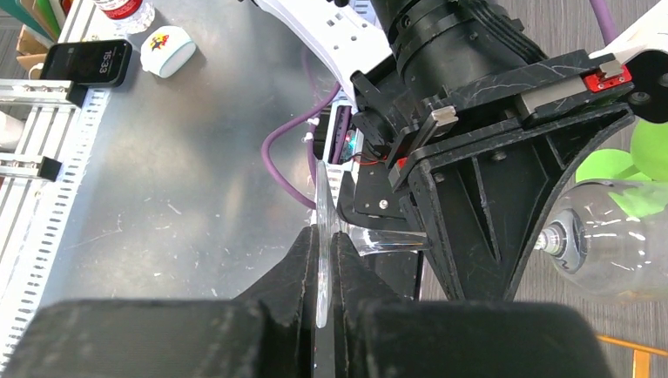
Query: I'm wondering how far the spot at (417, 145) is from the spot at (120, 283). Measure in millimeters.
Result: 447
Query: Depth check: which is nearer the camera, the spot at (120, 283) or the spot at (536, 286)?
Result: spot at (536, 286)
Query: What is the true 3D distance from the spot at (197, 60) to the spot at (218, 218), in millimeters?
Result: 240
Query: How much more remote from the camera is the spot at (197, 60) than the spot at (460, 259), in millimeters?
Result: 383
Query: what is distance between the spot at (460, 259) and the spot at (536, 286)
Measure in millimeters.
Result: 291
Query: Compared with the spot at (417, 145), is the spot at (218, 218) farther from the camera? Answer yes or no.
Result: yes
